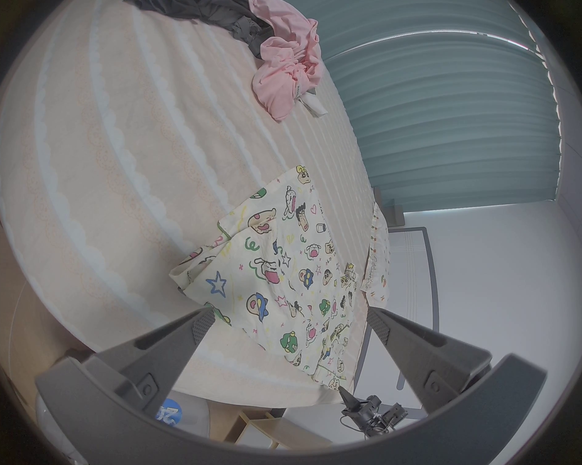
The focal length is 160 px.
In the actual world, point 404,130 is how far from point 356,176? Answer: 833 mm
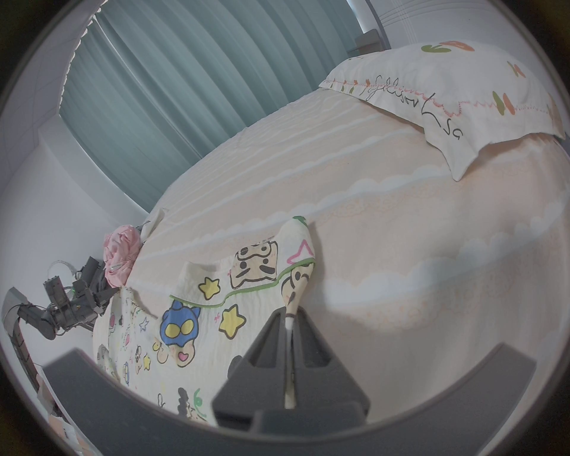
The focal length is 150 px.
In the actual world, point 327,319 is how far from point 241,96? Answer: 1361 mm
